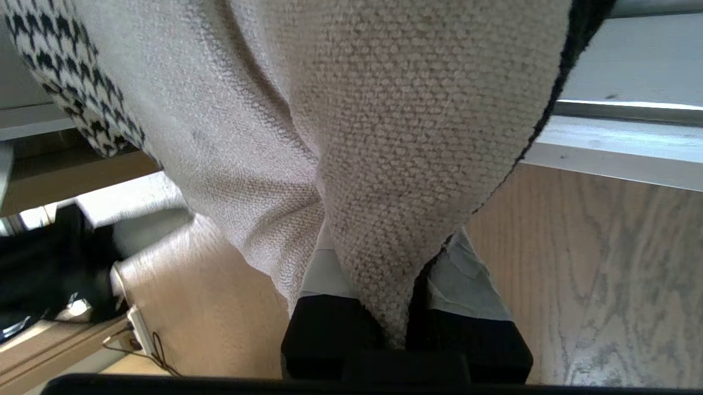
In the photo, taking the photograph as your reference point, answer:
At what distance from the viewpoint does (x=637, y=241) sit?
0.243m

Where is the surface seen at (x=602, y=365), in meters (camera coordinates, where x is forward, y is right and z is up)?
(0.289, 0.205, -0.137)

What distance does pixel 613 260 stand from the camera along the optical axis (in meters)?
0.256

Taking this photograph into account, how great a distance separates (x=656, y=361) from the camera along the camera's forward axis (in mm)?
262

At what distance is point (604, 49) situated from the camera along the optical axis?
15.3 centimetres

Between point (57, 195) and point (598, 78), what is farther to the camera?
point (57, 195)

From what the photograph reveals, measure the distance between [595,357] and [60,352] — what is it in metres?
1.598

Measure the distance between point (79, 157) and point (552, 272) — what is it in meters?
0.641

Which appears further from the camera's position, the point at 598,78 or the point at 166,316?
the point at 166,316

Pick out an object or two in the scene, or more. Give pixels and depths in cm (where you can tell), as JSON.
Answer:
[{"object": "fabric", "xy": [385, 110]}, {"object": "silver bottom track", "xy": [621, 143], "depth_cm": 16.4}]

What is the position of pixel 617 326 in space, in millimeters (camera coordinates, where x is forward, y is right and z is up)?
(271, 204, -99)

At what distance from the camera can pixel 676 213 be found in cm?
22.4

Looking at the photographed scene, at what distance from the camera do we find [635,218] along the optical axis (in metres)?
0.239

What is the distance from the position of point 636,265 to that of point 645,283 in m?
0.014

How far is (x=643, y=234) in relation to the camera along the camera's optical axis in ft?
0.784

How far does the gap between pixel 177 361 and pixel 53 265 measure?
1134 millimetres

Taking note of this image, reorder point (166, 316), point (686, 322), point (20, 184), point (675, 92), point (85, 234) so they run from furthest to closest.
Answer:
point (166, 316), point (20, 184), point (85, 234), point (686, 322), point (675, 92)

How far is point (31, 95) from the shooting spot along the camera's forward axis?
14.99 inches
